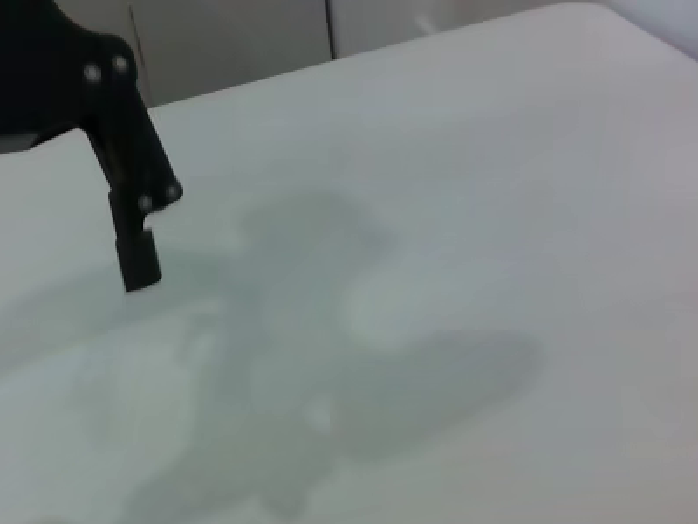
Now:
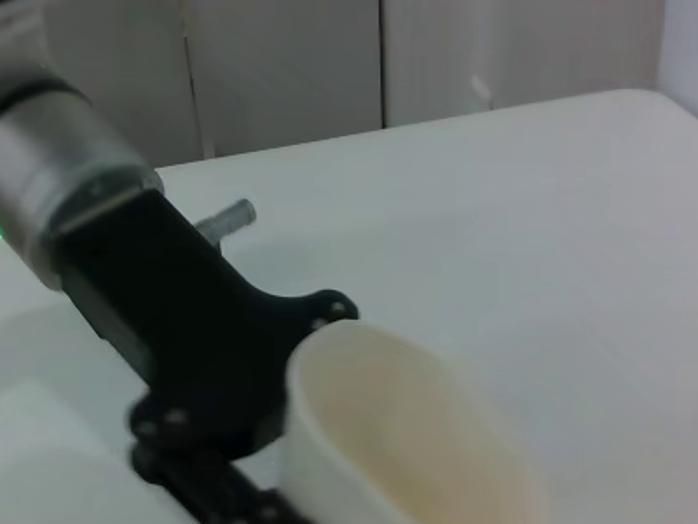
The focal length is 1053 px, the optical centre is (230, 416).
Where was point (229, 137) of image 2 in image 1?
[183, 97]
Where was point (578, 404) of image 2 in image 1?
[540, 304]
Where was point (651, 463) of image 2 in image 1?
[614, 352]
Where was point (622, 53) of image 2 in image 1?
out of view
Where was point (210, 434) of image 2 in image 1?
moved
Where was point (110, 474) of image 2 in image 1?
[89, 410]
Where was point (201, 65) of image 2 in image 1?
[149, 26]
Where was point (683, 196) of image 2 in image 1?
[630, 100]
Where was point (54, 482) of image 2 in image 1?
[35, 423]
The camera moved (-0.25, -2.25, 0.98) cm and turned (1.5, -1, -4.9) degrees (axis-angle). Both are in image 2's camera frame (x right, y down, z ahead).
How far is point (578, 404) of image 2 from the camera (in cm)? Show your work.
Match in image 1: (540, 304)
Lens distortion: small
Corrected for the turn = (540, 304) rotated by (-1.5, 1, 4.9) degrees = (567, 359)
Parallax in y = 359 - 404 = -45 px
Pixels from centre = 359 - 416 = -57 px
Depth = (focal length × move down - pixels from centre × move ahead) / parallax = (1053 × (-2.25) - (-57) × 0.98) / (-45) = (-2369.25 - (-55.86)) / (-45) = -2313.39 / (-45) = 51.4 cm
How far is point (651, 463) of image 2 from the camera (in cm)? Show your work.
Match in image 1: (614, 352)
Lens distortion: small
Corrected for the turn = (614, 352) rotated by (-1.5, 1, 4.9) degrees = (638, 413)
Parallax in y = 413 - 463 = -50 px
Pixels from centre = 413 - 416 = -3 px
Depth = (focal length × move down - pixels from centre × move ahead) / parallax = (1053 × (-2.25) - (-3) × 0.98) / (-50) = (-2369.25 - (-2.94)) / (-50) = -2366.31 / (-50) = 47.3 cm
